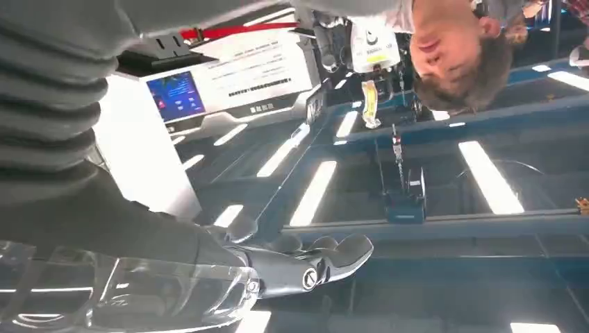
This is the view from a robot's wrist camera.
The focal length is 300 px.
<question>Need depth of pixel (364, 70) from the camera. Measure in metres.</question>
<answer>Roughly 2.121 metres</answer>
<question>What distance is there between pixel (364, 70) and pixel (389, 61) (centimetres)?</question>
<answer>Roughly 17.6 centimetres</answer>
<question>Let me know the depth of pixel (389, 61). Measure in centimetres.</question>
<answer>Roughly 207.2 centimetres</answer>
